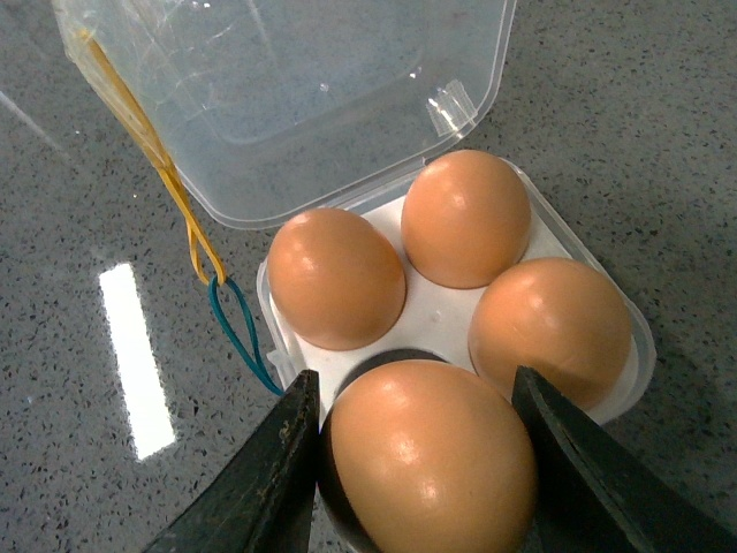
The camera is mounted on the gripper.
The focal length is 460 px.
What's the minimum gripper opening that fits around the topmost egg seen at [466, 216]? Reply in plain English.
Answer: I'd estimate 3.9 centimeters.
